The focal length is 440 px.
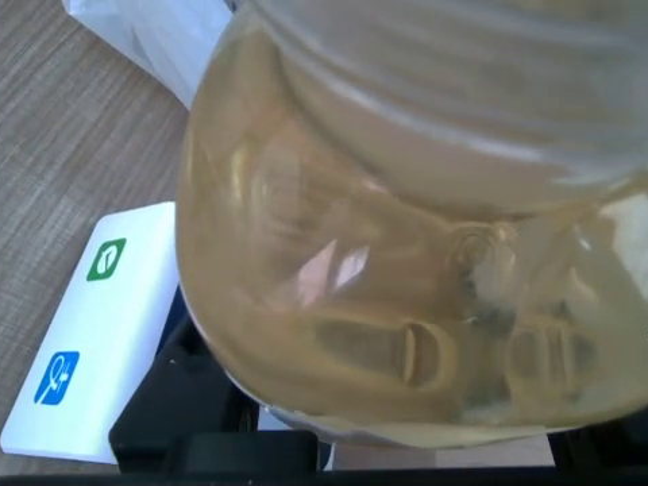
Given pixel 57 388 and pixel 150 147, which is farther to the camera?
pixel 150 147

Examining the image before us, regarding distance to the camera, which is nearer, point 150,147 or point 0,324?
point 0,324

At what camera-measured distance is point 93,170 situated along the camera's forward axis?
21.5 centimetres

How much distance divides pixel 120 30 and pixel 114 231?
0.327 ft

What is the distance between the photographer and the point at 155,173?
0.795 ft

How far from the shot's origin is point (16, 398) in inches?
6.68

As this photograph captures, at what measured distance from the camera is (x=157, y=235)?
178 mm

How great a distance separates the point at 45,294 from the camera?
188mm

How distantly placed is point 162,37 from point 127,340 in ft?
0.399

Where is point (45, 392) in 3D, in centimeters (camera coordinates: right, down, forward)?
(-10.1, 5.4, 16.4)

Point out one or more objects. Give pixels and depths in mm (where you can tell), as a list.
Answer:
- bottle (458, 243)
- scanner (92, 343): 164 mm

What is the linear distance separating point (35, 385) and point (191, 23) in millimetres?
149

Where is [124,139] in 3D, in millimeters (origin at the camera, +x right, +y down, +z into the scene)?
(-102, -53, 231)

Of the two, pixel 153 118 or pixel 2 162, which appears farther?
pixel 153 118

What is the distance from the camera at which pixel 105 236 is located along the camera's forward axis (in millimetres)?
195

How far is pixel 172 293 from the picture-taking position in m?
0.169

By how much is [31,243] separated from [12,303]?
25 millimetres

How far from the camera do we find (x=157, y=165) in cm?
24.4
